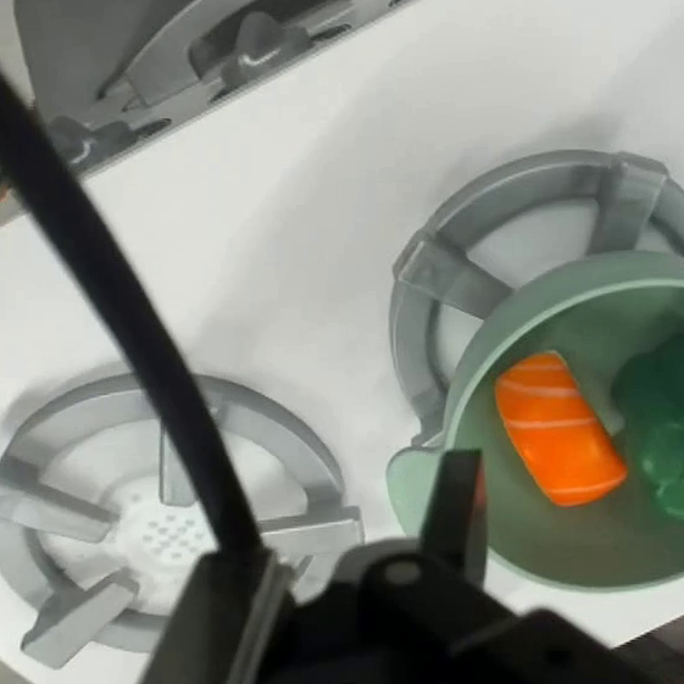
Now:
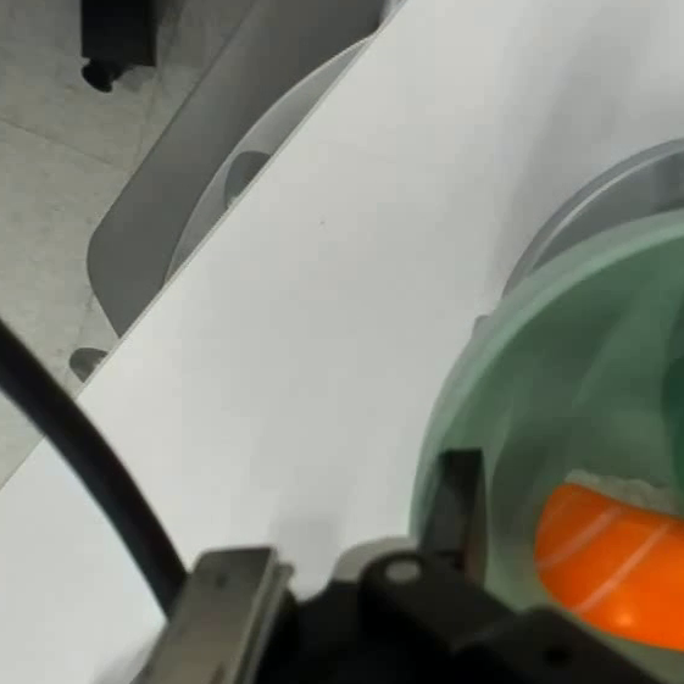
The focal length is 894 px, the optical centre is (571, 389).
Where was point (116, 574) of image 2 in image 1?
[74, 318]
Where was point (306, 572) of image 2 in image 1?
[223, 358]
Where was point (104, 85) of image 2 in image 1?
out of view
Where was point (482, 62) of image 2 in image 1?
[477, 52]
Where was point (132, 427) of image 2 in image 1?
[124, 216]
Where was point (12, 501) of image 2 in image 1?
[7, 241]
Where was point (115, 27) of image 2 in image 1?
out of view
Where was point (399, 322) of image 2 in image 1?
[354, 207]
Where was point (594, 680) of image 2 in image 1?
on the gripper
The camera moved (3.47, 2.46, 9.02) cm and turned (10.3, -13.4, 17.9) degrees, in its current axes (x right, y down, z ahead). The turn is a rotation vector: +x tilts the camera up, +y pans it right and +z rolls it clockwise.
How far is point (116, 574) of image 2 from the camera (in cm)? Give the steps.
Match in image 1: (74, 318)
Lens distortion: small
With the camera's turn undone = (74, 318) rotated by (-10.3, 13.4, -17.9) degrees = (338, 590)
Disparity in x = 338 - 116 = 222 px
Pixels from centre = 338 - 571 = -233 px
Depth = (focal length * move right - pixels from centre * move ahead) / disparity = (894 * 3.47 - (-233) * 9.02) / 222 = (3102.18 - (-2101.66)) / 222 = 5203.84 / 222 = 23.4 cm
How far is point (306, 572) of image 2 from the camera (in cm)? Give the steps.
Match in image 1: (223, 358)
Lens distortion: small
With the camera's turn undone = (223, 358) rotated by (-10.3, 13.4, -17.9) degrees = (472, 588)
Disparity in x = 472 - 306 = 166 px
Pixels from centre = 472 - 571 = -99 px
Depth = (focal length * move right - pixels from centre * move ahead) / disparity = (894 * 3.47 - (-99) * 9.02) / 166 = (3102.18 - (-892.98)) / 166 = 3995.16 / 166 = 24.1 cm
